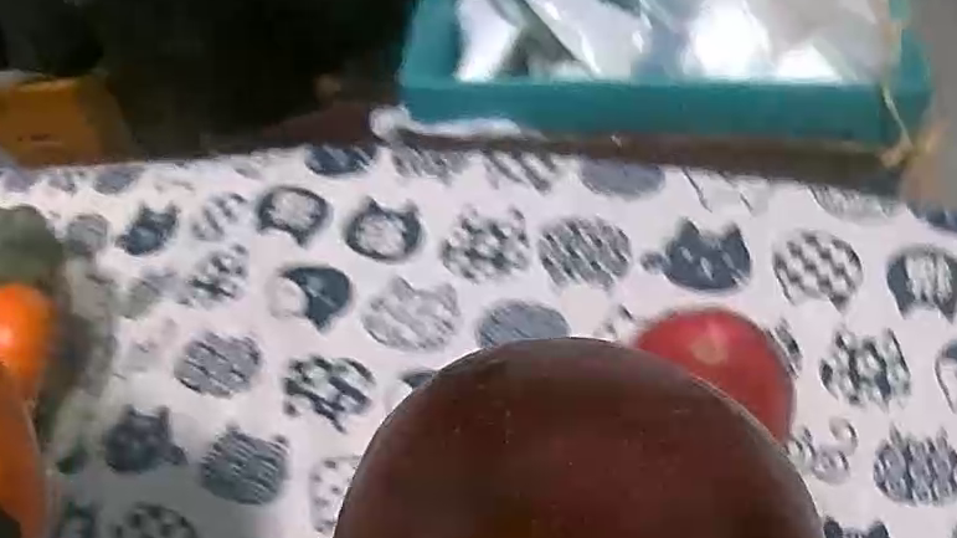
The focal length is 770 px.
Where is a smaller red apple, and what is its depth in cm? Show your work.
Location: (710, 344)
Opposite edges: (667, 316), (792, 400)
Size in the image = √((792 − 667)² + (400 − 316)²) = 151 px
Physical size ≈ 5.4 cm
Distance from the camera = focal length × physical size / size in the image = 770 × 5.4 / 151 = 27.5 cm
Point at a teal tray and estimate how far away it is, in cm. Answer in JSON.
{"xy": [766, 109], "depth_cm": 45.0}
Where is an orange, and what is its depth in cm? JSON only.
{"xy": [14, 317], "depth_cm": 29.9}
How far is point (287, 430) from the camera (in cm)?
30.5
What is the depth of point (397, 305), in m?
0.341
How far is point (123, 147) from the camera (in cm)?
81.0
